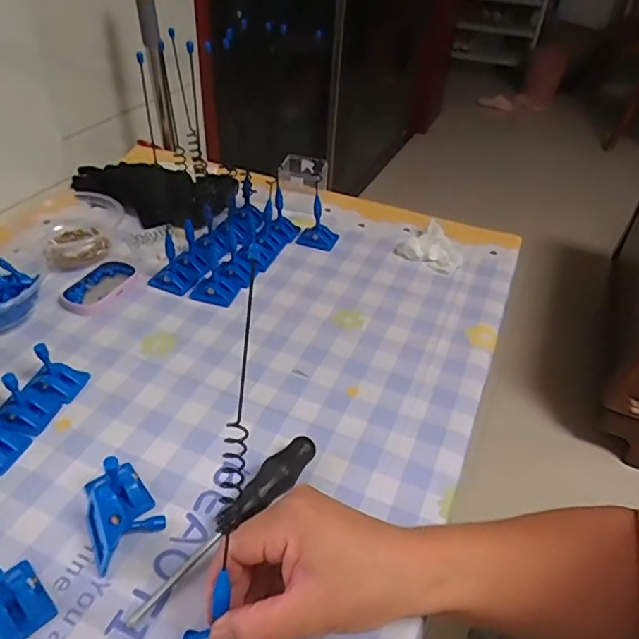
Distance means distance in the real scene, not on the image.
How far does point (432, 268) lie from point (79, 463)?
413 mm

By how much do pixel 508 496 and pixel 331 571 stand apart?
4.410 ft

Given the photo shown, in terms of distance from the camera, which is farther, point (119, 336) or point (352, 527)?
point (119, 336)

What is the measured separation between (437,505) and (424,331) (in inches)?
7.54

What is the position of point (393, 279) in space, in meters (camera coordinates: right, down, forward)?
(0.081, -0.044, 0.593)

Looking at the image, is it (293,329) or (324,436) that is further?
(293,329)

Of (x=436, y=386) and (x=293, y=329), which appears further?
(x=293, y=329)

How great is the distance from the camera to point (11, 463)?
395 mm

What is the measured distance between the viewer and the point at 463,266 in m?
0.620

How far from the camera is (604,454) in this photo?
4.452 ft

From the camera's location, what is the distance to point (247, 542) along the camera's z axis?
0.283m

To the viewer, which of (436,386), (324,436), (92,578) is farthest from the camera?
(436,386)

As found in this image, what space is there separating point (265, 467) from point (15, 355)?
0.861 feet

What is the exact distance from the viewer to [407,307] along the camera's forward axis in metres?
0.558

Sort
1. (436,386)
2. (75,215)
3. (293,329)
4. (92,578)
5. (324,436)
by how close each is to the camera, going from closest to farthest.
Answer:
1. (92,578)
2. (324,436)
3. (436,386)
4. (293,329)
5. (75,215)

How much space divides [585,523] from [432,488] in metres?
0.102

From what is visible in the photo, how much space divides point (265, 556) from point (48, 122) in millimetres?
602

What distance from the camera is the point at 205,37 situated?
1041 mm

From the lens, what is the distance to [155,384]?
46.1 cm

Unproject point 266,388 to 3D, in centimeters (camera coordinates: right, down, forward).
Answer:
(-4.6, 6.0, 46.3)

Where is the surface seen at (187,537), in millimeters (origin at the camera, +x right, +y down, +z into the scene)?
(-88, 146, 358)

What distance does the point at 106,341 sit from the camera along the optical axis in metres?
0.498

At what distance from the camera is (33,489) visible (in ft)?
1.237
